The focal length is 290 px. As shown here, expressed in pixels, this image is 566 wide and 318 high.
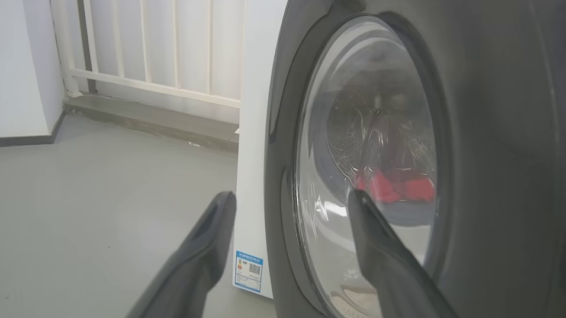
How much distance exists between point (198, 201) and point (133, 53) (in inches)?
30.26

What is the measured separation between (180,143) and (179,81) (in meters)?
0.320

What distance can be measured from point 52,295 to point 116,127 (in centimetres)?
104.8

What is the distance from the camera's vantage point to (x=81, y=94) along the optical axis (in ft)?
4.833

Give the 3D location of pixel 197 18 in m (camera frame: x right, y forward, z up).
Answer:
(-0.334, 1.110, 0.550)

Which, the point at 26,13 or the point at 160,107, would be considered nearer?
the point at 26,13

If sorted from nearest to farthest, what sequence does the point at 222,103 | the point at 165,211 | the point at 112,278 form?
the point at 112,278, the point at 165,211, the point at 222,103

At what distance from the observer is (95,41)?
4.257ft

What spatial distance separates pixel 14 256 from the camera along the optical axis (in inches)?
28.75

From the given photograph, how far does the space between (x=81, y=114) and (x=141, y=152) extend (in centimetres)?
52.6

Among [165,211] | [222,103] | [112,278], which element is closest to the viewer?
[112,278]

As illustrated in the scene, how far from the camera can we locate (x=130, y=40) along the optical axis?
1246 millimetres

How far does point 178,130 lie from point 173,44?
390 mm

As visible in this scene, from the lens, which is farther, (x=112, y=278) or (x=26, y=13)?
(x=26, y=13)

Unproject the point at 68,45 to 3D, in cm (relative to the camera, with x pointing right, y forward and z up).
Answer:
(-99.5, 131.7, 53.0)

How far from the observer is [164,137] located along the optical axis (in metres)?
1.442

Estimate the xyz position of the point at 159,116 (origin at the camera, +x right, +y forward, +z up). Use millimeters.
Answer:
(-609, 1430, 208)

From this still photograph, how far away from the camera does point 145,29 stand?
119.7 cm

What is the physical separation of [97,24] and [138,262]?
1.091 metres

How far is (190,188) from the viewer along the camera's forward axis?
3.582 ft

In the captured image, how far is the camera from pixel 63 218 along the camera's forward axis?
876mm

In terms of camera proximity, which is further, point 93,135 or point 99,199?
point 93,135

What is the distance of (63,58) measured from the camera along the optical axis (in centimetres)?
134.0
